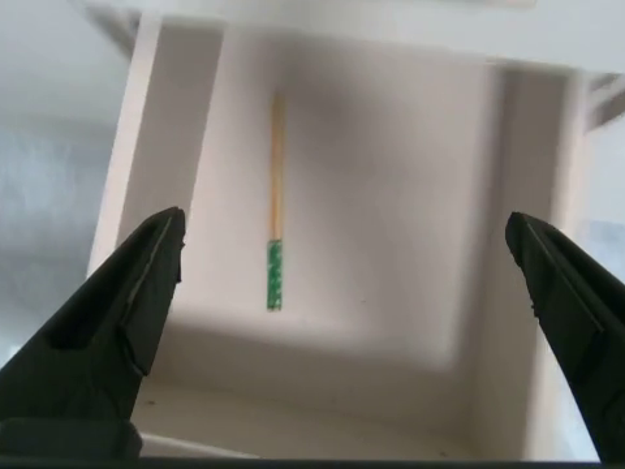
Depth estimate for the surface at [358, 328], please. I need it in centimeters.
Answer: about 44.7 cm
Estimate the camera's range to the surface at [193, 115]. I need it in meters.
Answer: about 0.429 m
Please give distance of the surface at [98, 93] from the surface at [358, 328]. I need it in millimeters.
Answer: about 350 mm
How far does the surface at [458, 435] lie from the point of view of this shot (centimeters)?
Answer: about 41.4 cm
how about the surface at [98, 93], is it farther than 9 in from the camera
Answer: yes
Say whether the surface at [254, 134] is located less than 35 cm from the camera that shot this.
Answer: no
